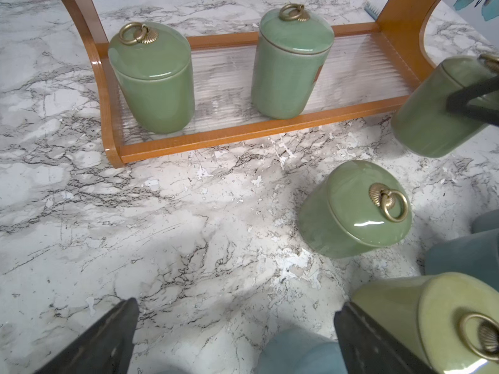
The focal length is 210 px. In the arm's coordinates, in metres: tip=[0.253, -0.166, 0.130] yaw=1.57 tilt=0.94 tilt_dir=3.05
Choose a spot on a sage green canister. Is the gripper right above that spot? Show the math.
Sage green canister: at (355, 217)
Going straight down, the gripper lands at: (218, 306)
Gap right in the picture ~ 0.099 m
Gap up in the picture ~ 0.058 m
Picture right, in the arm's axes = (cos(yaw), sin(yaw)) = (cos(1.57), sin(1.57)) = (0.001, 1.000)
Picture up, in the arm's axes = (-sin(yaw), cos(yaw)) = (-1.000, 0.001)
Move = gap right * picture right + gap up * picture up = 0.099 * (0.001, 1.000) + 0.058 * (-1.000, 0.001) = (-0.058, 0.099) m
New position = tip + move = (0.253, -0.166) + (-0.058, 0.099) = (0.195, -0.067) m
Length of the move = sqrt((-0.058)**2 + 0.099**2) = 0.115 m
Lined up (within 0.02 m)? 0.115 >= 0.02, so no
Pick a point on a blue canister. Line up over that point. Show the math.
Blue canister: at (459, 256)
Going straight down, the gripper lands at: (218, 306)
Gap right in the picture ~ 0.231 m
Gap up in the picture ~ 0.041 m
Picture right, in the arm's axes = (cos(yaw), sin(yaw)) = (cos(1.57), sin(1.57)) = (0.001, 1.000)
Picture up, in the arm's axes = (-sin(yaw), cos(yaw)) = (-1.000, 0.001)
Move = gap right * picture right + gap up * picture up = 0.231 * (0.001, 1.000) + 0.041 * (-1.000, 0.001) = (-0.041, 0.231) m
New position = tip + move = (0.253, -0.166) + (-0.041, 0.231) = (0.212, 0.065) m
Length of the move = sqrt((-0.041)**2 + 0.231**2) = 0.235 m
Lined up to begin with (within 0.02 m)? 0.235 >= 0.02, so no
